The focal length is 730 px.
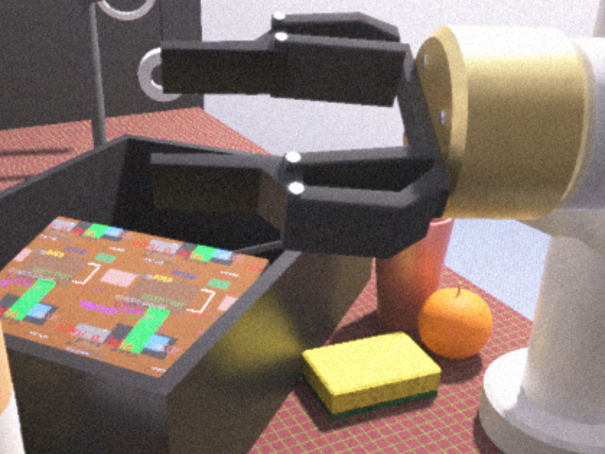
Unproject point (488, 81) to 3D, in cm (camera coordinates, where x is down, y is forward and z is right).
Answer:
(-5.0, 25.8, 6.4)

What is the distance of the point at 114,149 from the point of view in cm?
79.2

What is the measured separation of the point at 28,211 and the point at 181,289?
0.216 m

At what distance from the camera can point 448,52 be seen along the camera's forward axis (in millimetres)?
267

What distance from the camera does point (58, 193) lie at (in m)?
0.715

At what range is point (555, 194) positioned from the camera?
10.75 inches

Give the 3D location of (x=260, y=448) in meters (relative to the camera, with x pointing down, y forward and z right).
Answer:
(0.162, 0.526, -0.031)

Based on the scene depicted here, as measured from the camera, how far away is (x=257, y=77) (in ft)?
1.003

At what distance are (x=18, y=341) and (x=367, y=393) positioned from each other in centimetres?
26.5

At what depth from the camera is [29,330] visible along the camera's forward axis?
0.529 meters

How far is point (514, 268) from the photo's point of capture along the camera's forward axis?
7.772 feet

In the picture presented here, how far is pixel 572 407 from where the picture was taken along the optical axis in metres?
0.510
